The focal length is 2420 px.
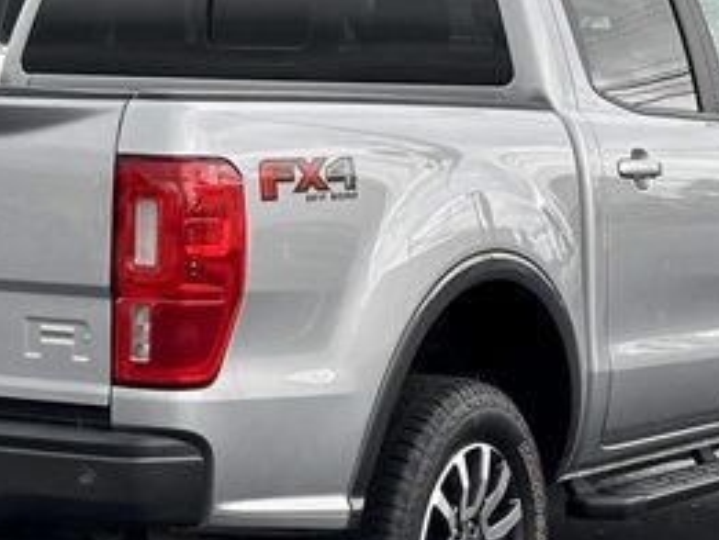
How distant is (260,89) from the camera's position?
5.93 m

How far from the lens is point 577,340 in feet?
20.2

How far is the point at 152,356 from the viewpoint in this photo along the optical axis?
4884mm

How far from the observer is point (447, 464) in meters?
5.61

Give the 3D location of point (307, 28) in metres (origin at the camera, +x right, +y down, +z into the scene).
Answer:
(-0.14, -0.66, 6.66)

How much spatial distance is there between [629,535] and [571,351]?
2.20 m

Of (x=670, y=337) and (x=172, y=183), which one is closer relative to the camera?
(x=172, y=183)

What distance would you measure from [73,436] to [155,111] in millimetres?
681

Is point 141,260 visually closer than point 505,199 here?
Yes

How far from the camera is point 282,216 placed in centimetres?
505

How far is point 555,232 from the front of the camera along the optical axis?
603cm

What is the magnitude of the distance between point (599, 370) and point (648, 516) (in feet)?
7.84

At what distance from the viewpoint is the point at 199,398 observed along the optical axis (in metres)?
4.91

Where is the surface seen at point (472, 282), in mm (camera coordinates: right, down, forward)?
(261, 29, 5627)

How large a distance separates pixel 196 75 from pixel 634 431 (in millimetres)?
1552

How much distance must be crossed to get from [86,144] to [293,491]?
86 cm

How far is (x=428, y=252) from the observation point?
550 cm

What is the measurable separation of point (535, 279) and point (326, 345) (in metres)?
0.90

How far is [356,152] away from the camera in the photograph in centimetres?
530

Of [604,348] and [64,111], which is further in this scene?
[604,348]

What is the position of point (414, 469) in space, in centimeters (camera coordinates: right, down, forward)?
(12, 45, 547)
